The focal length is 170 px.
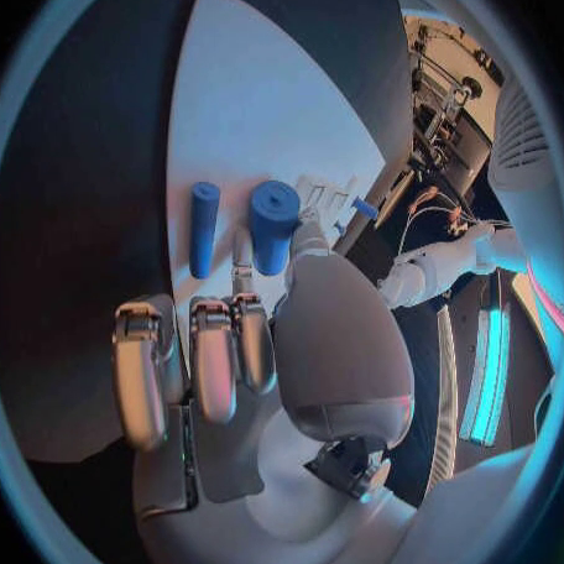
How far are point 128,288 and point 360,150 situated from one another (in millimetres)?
261

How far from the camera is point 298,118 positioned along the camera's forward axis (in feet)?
0.298

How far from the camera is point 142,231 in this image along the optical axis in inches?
2.73

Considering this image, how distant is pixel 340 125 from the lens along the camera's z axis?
121 mm

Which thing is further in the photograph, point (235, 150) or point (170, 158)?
point (235, 150)

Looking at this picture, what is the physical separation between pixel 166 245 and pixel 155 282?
1.05 inches

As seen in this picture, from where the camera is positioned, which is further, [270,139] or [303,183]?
[303,183]

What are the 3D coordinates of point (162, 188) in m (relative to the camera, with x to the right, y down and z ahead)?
(-0.059, -0.037, 0.065)

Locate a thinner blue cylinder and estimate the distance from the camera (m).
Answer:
(203, 229), 0.078 m

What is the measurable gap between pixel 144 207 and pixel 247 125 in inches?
2.51

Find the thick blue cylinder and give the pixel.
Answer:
[273,226]

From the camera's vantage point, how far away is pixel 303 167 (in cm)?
12.7

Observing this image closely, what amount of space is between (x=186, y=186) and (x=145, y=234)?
0.032 metres

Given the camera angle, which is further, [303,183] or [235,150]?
[303,183]

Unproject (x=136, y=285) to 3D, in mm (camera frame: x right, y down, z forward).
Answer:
(-94, 2, 83)

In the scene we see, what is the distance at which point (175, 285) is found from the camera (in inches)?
4.20

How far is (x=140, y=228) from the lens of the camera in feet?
0.220

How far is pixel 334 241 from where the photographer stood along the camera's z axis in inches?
14.72

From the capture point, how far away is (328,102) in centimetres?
9.5
